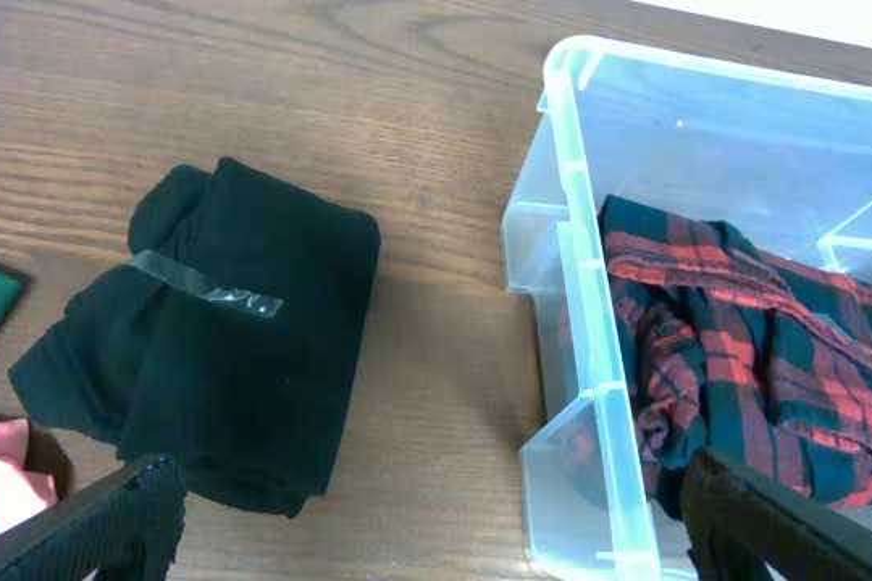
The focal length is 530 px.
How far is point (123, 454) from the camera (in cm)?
23.0
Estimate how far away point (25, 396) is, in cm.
23.2
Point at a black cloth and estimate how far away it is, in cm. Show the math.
Location: (201, 381)
Opposite edges: (99, 279), (351, 381)
Apparent size = sqrt((351 - 99)**2 + (381 - 279)**2) = 272 px
True size ~ 13.5 cm
Distance = focal length * true size / apparent size = 530 * 13.5 / 272 = 26.3 cm
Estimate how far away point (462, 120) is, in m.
0.417
